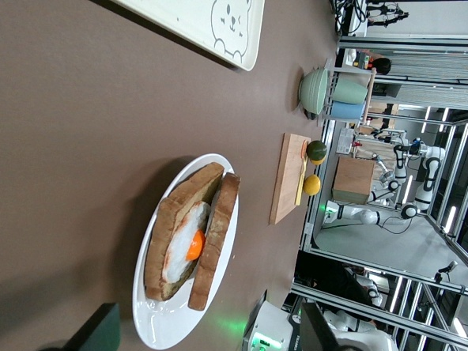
Q1. How big a vertical shift, in the gripper's own frame, aims the gripper at the white plate at pixel (x=163, y=323)? Give it in m.
A1. 0.098 down

Q2. Looking at this frame, how far are the fingertips from the egg? Give it in m.
A2. 0.131

Q3. Is the white plate at pixel (x=163, y=323) still farther away than 0.07 metres along the line the tool tip is pointing? Answer yes or no.
A3. yes

Q4. Sideways, where's the white plate at pixel (x=163, y=323) compared to the fingertips? Give it in m.
A4. 0.065 to the left

